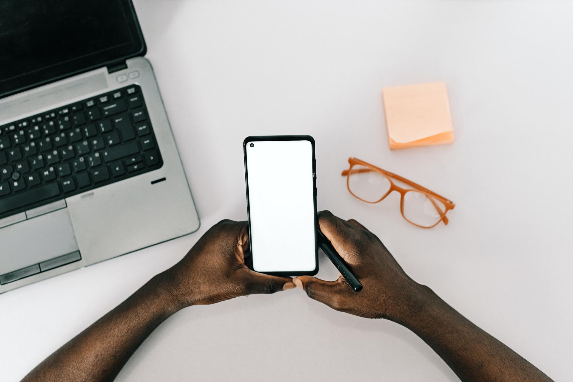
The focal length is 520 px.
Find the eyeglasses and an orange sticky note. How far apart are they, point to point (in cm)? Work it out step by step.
Eyeglasses: at (409, 200), depth ≈ 61.5 cm
Orange sticky note: at (417, 115), depth ≈ 61.3 cm
Difference in the image plane ≈ 10.1 cm
Depth difference = 61.5 - 61.3 = 0.2 cm
Distance = sqrt(difference in the image plane^2 + depth difference^2) = sqrt(10.1^2 + 0.2^2) = 10.1 cm
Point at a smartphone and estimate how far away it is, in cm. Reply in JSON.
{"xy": [282, 204], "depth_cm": 53.6}
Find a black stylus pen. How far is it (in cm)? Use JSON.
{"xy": [338, 262], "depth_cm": 53.8}
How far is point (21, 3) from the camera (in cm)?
57.7
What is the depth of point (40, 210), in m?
0.59
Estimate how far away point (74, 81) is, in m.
0.60
